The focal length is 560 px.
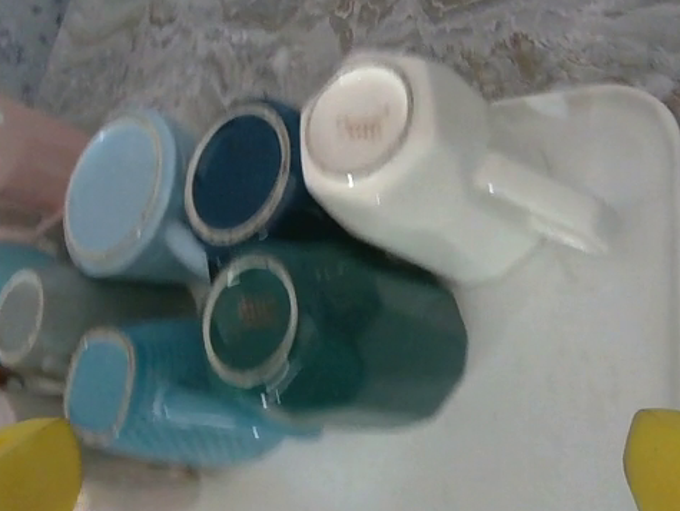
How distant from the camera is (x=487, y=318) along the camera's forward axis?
0.896ft

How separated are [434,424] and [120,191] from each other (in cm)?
21.5

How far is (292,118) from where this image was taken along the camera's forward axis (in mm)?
262

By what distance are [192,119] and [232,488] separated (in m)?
0.28

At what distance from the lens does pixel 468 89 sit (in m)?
0.20

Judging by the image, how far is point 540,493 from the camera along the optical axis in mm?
243

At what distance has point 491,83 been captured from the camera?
30.2cm

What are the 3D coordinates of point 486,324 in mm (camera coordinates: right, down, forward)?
(71, 33, 273)

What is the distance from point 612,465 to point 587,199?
0.366ft

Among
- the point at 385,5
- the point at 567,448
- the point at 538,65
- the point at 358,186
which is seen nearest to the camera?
the point at 358,186

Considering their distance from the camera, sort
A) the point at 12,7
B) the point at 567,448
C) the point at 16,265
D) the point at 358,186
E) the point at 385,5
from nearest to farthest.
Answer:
the point at 358,186 < the point at 567,448 < the point at 385,5 < the point at 16,265 < the point at 12,7

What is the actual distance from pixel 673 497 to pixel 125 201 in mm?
299

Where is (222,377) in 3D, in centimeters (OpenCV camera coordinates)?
(-4.3, 4.5, 21.0)

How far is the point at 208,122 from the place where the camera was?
43.2cm

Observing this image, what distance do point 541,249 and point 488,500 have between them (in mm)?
117

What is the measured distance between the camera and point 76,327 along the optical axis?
1.046 ft

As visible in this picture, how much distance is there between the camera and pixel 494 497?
0.25 m

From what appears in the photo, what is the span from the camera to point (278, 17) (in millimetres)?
414

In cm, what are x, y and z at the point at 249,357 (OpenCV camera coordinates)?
(-3.3, 3.7, 20.5)

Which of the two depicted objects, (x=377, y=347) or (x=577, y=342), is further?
(x=577, y=342)

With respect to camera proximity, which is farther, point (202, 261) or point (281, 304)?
point (202, 261)

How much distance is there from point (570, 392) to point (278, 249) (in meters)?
0.14

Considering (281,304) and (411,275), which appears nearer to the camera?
(281,304)
